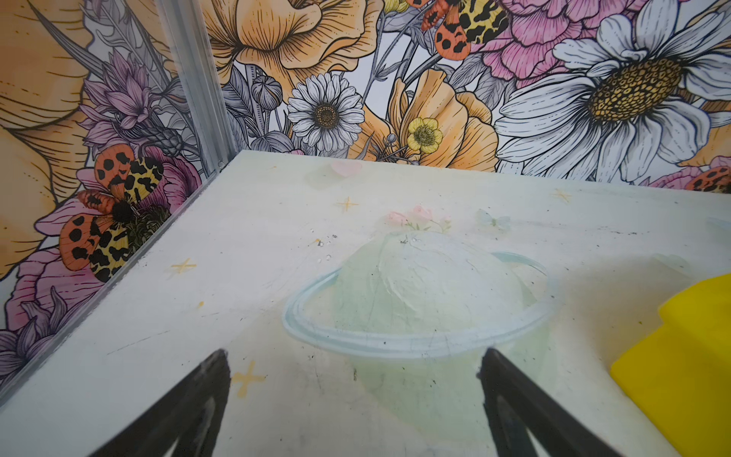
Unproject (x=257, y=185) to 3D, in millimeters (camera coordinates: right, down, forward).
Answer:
(-146, -49, 376)

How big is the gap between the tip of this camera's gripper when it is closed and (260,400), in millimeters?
127

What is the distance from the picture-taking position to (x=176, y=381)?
18.6cm

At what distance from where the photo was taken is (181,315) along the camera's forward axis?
0.223 m

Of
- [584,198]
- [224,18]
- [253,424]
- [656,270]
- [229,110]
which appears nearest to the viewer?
[253,424]

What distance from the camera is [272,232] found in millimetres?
304

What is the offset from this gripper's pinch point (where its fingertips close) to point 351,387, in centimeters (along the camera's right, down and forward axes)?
(-0.4, 6.3, 9.4)

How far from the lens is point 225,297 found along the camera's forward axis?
0.781 ft

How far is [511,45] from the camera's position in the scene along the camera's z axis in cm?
35.0

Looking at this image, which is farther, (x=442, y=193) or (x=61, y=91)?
(x=442, y=193)

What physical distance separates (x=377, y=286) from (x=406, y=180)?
0.653ft

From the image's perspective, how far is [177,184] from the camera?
1.289 ft

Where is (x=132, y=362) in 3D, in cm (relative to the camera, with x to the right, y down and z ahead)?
(-17.0, 10.0, 19.3)

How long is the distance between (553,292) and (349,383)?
219 millimetres

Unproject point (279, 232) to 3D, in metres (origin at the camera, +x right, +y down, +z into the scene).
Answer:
(-0.093, 0.013, 0.305)

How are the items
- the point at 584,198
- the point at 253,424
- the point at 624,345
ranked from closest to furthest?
the point at 253,424 → the point at 624,345 → the point at 584,198

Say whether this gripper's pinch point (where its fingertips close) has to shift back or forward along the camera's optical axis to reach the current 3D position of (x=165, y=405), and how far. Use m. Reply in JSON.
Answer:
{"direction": "back", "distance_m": 0.026}

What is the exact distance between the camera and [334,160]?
44.0cm

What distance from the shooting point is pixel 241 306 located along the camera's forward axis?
0.232 metres

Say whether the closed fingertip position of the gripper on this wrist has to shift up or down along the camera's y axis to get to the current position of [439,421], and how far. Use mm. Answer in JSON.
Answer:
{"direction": "down", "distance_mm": 77}

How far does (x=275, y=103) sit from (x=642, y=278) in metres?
0.528

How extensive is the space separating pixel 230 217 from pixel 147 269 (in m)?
0.096

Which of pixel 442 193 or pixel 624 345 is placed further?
pixel 442 193

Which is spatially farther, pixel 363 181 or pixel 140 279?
pixel 363 181

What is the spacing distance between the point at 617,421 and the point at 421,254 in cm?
18.2

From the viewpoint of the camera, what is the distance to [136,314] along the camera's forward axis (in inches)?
8.71

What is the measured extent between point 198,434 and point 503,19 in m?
0.467
